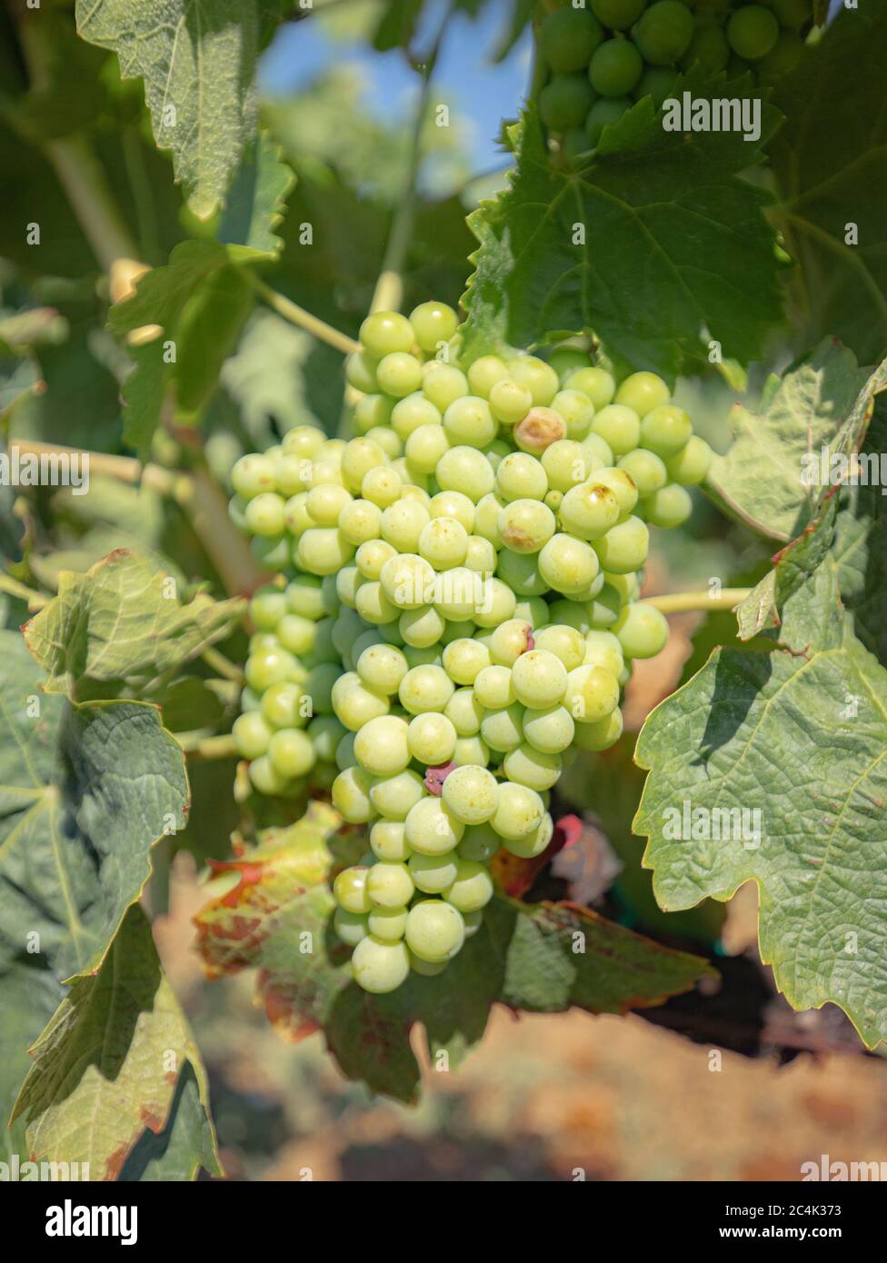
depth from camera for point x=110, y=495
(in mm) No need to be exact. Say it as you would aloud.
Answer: four hundred sixty-five millimetres
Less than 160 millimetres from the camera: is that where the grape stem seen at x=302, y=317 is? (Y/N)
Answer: N
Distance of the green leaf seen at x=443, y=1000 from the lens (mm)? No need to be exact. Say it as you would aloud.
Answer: three hundred fifty-five millimetres
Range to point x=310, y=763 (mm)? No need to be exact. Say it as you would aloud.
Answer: three hundred thirty-six millimetres
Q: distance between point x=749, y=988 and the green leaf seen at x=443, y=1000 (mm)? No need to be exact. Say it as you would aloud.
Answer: seventy-nine millimetres
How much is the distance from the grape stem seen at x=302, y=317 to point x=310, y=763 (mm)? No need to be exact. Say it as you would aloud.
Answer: one hundred six millimetres
